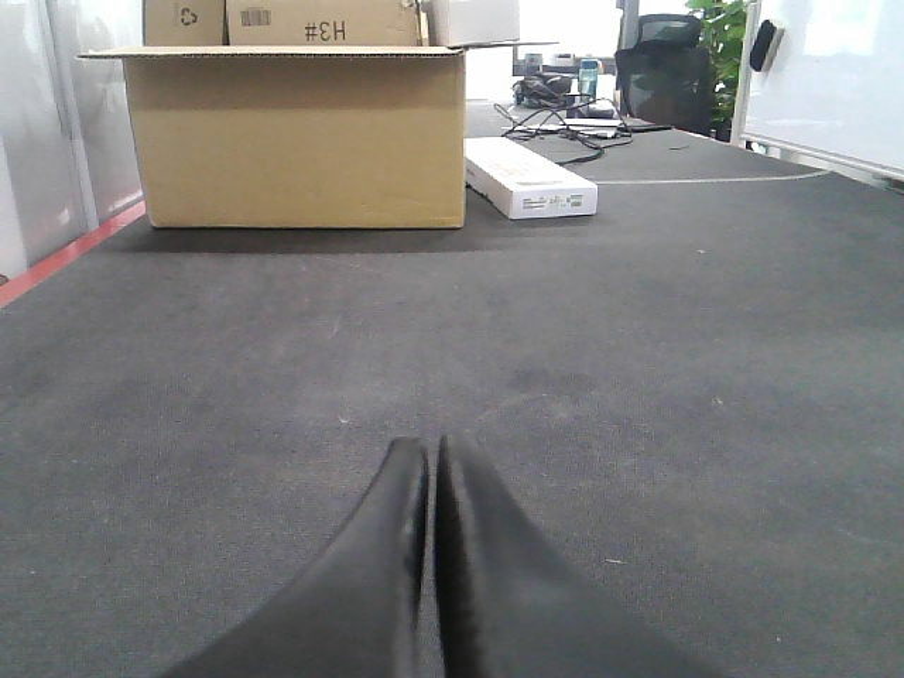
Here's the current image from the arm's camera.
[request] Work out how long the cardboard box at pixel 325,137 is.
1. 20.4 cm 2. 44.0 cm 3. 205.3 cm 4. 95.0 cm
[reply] 2
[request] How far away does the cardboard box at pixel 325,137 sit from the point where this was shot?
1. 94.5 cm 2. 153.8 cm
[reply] 1
